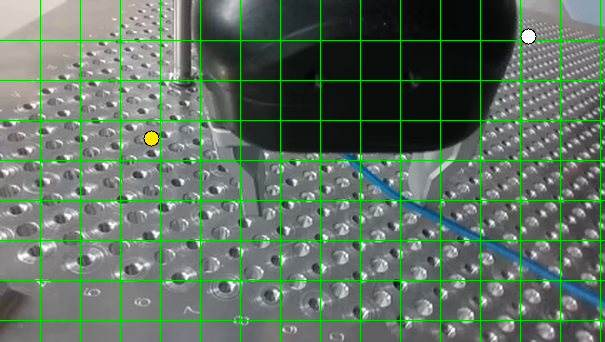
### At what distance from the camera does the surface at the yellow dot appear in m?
0.257

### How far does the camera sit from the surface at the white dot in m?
0.592

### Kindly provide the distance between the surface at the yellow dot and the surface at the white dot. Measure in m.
0.546

